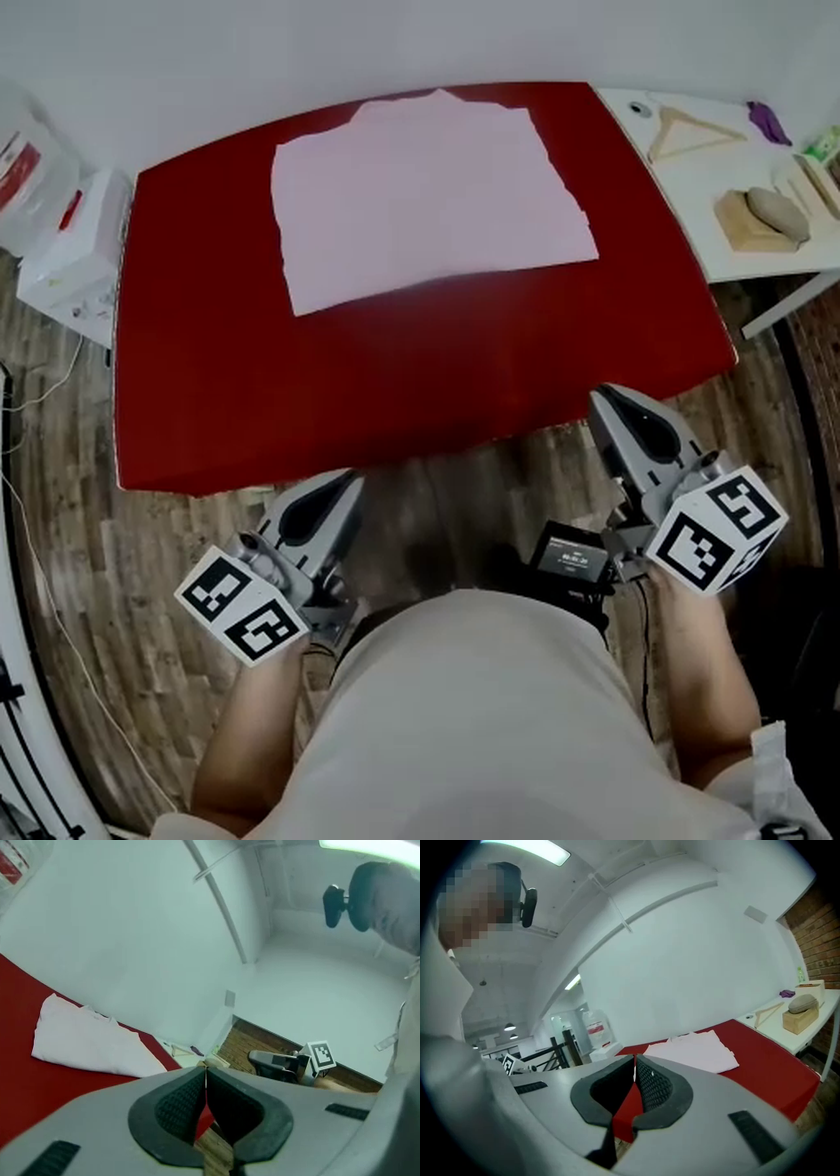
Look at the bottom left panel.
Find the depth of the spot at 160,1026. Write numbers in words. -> Four feet.
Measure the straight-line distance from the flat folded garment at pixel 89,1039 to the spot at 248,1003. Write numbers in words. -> Five feet.
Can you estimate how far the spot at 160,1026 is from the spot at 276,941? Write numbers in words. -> Seven feet.
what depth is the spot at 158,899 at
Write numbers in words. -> Two feet.
